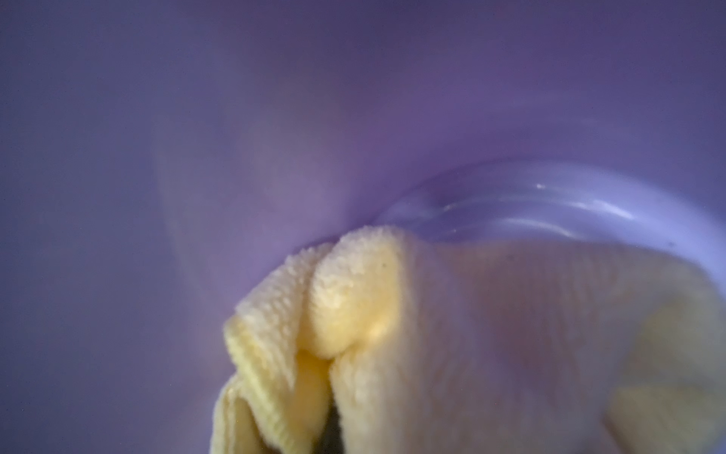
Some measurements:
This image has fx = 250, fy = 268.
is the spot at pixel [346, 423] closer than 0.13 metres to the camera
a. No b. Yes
b. Yes
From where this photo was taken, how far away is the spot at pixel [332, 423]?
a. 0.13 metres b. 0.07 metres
b. 0.07 metres
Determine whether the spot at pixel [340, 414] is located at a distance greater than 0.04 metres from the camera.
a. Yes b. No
a. Yes
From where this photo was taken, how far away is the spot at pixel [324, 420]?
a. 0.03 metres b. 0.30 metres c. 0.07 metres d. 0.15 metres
c. 0.07 metres
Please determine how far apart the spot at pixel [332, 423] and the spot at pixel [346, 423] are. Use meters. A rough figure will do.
0.01 metres
